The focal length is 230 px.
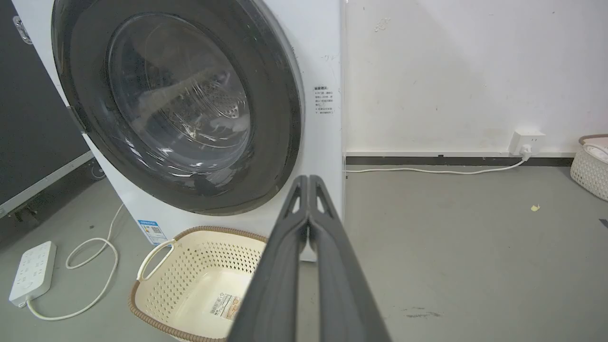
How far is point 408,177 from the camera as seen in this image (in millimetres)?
957

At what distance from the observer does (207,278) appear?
2.156ft

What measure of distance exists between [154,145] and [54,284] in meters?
0.635

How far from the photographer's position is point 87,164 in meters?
1.164

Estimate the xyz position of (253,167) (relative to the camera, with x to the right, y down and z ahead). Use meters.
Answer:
(-0.089, -0.003, 0.436)

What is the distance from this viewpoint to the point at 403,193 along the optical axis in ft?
2.891

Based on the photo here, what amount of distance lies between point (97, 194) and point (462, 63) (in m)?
1.665

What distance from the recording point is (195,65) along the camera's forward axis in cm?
42.4

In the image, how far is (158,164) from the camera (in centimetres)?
51.8

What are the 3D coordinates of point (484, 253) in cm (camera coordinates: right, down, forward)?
(51.6, 23.9, 63.5)

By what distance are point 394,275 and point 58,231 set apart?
1.278 meters

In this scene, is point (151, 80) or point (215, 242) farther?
point (215, 242)

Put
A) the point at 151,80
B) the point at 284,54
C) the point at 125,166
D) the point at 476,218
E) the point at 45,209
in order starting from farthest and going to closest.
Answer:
the point at 45,209, the point at 476,218, the point at 125,166, the point at 151,80, the point at 284,54

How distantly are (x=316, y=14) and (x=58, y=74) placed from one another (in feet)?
1.658

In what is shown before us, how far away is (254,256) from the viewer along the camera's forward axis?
1.992 ft

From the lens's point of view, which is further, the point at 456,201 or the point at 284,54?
the point at 456,201

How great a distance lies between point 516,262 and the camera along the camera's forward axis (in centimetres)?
59.9

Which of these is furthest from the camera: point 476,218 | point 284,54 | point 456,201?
point 456,201

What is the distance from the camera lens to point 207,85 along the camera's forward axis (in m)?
0.444

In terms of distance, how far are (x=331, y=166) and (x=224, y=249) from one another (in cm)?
39.5

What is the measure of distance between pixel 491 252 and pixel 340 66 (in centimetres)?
67.8

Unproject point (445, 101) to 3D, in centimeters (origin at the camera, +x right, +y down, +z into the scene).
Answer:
(53.9, -25.1, 85.6)

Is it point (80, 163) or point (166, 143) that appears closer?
point (166, 143)
